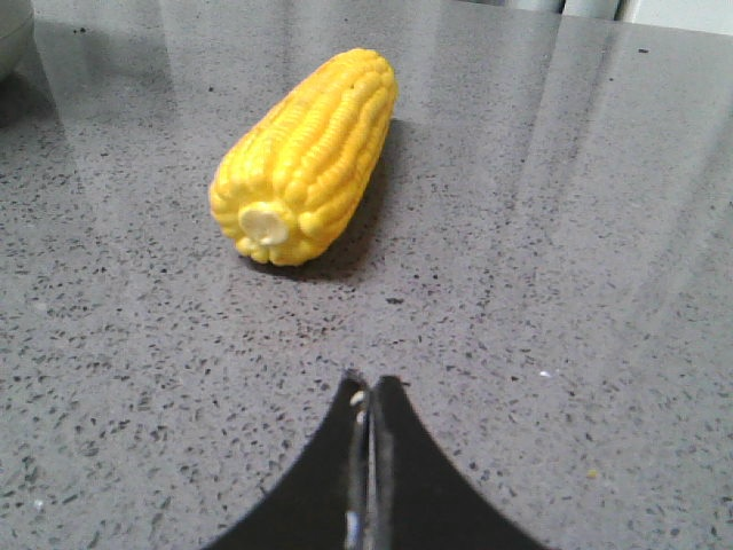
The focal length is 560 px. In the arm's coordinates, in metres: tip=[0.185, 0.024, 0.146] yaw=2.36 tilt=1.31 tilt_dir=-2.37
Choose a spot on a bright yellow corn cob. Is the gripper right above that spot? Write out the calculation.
Bright yellow corn cob: pixel (307, 155)
Where the gripper would land: (365, 520)
Offset right in the picture ~ -0.022 m
Offset up in the picture ~ 0.108 m
Picture right, in the arm's axes = (cos(yaw), sin(yaw)) = (cos(2.36), sin(2.36)) = (-0.710, 0.704)
Picture up, in the arm's axes = (-sin(yaw), cos(yaw)) = (-0.704, -0.710)
Move = offset right * picture right + offset up * picture up = -0.022 * (-0.710, 0.704) + 0.108 * (-0.704, -0.710) = (-0.060, -0.092) m
Target = tip + move = (0.185, 0.024) + (-0.060, -0.092) = (0.125, -0.068) m
Distance to move = sqrt((-0.060)**2 + (-0.092)**2) = 0.110 m
Lined up (within 0.02 m)? 0.110 >= 0.02, so no
